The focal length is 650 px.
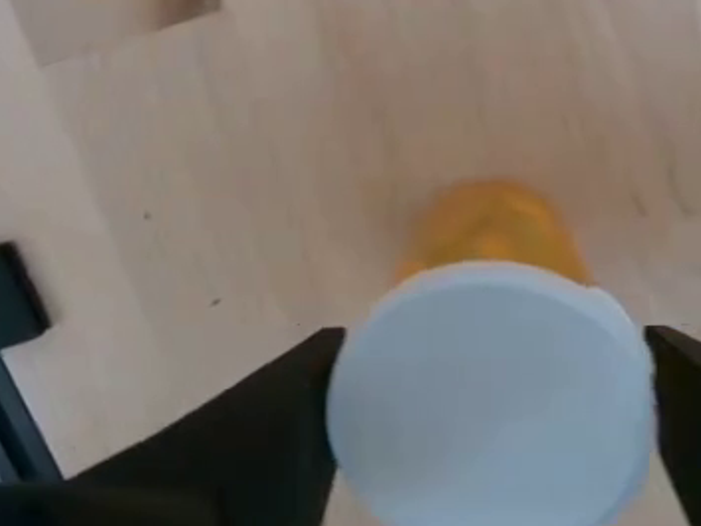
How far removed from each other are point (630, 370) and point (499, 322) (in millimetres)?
19

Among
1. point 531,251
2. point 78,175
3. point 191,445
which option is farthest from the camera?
point 78,175

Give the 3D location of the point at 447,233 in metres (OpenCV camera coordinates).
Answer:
(0.022, -0.007, 0.142)

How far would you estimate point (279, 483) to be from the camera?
0.247ft

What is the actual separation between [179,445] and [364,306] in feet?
0.307

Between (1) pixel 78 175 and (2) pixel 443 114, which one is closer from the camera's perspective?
(2) pixel 443 114

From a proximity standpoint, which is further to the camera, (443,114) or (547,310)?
(443,114)

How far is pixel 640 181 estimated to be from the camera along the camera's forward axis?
0.134 m

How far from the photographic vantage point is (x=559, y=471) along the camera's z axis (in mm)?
89

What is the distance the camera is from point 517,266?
0.084 metres

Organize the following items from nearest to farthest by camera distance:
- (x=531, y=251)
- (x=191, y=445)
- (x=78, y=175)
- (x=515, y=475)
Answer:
(x=191, y=445), (x=515, y=475), (x=531, y=251), (x=78, y=175)

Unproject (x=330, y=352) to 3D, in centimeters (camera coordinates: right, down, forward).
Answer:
(-0.3, 1.3, 9.5)

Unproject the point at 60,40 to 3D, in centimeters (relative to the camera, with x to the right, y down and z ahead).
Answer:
(-6.4, -5.0, 15.0)

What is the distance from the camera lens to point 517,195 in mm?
140

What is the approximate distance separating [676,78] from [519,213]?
0.141 feet

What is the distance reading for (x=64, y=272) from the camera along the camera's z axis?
17.2cm

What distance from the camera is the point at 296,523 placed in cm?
8.2

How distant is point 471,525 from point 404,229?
7.2cm

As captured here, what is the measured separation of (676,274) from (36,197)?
6.06 inches

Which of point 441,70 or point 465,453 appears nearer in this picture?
point 465,453

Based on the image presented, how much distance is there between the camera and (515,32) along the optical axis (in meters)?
0.129

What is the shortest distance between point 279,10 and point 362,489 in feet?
0.322

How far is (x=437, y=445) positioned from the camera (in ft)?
0.301
